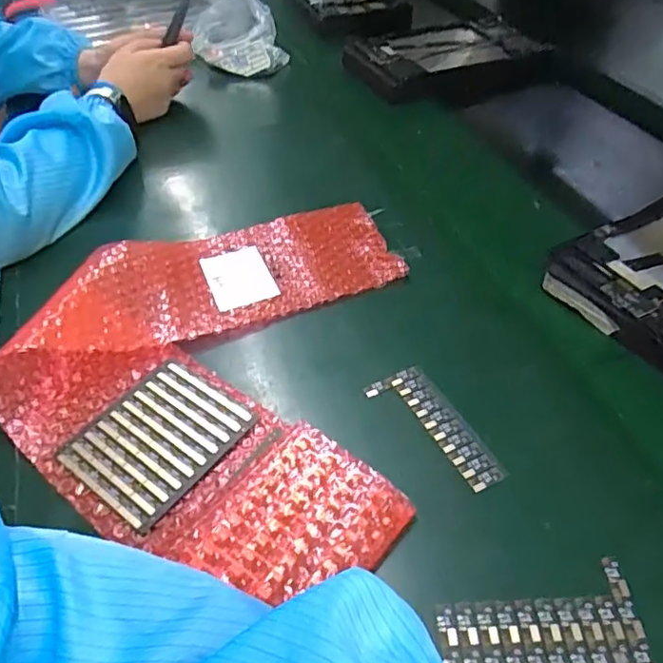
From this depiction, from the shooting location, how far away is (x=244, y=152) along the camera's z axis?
0.637 m

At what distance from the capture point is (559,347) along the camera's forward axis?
42.5 cm

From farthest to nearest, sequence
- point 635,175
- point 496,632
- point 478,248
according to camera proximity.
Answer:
point 635,175 > point 478,248 > point 496,632

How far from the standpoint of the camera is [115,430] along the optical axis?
14.49 inches

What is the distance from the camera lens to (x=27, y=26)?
71.5 cm

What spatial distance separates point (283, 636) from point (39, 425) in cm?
24.9

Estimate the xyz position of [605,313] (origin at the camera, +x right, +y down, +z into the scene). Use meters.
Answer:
(0.202, -0.013, 0.419)

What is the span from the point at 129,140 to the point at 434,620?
1.682 feet

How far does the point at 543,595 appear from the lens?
0.950ft

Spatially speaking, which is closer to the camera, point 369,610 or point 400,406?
point 369,610

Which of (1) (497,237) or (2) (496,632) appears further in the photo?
(1) (497,237)

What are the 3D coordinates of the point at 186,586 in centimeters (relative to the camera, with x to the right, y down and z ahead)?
(-6.0, 10.6, 23.6)

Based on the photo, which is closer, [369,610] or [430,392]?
[369,610]

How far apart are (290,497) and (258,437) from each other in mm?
54

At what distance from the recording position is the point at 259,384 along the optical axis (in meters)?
0.397

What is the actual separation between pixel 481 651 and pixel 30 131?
539 mm

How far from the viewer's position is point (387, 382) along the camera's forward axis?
38.7cm

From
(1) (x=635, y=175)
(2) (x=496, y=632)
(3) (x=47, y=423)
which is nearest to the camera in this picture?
(2) (x=496, y=632)

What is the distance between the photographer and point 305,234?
0.500 meters

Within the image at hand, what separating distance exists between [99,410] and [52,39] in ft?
1.764

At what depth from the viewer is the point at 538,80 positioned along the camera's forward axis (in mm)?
745

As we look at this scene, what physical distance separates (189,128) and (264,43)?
0.538 feet

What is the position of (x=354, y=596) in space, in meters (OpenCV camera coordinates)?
(0.009, 0.106, 0.225)
